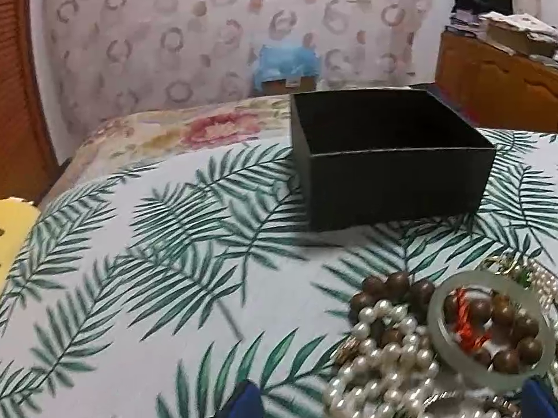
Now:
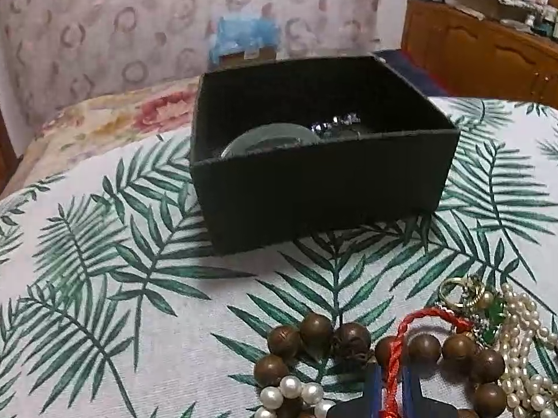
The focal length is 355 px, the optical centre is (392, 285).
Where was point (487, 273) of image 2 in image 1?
[517, 256]
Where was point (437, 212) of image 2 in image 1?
[478, 213]
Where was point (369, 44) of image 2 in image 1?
[404, 77]
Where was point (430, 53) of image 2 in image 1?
[463, 88]
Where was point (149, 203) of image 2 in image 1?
[244, 192]
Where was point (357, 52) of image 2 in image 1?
[394, 84]
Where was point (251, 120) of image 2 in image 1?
[328, 136]
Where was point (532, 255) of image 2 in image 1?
[552, 246]
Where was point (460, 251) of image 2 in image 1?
[496, 240]
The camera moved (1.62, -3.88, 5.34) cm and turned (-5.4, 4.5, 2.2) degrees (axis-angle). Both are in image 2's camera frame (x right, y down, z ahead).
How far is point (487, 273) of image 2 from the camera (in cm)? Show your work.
In image 1: (517, 256)
Lens distortion: too large to triangulate
Depth by eye ≈ 18.3 cm
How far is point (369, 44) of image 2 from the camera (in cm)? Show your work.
In image 1: (404, 77)
Lens distortion: too large to triangulate
Depth by eye ≈ 176.6 cm
